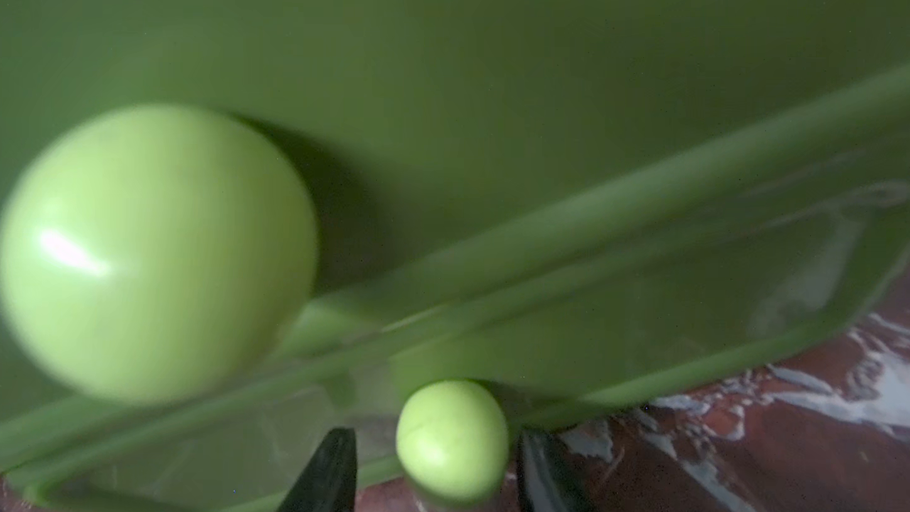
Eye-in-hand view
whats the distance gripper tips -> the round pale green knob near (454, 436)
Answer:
1.5 centimetres
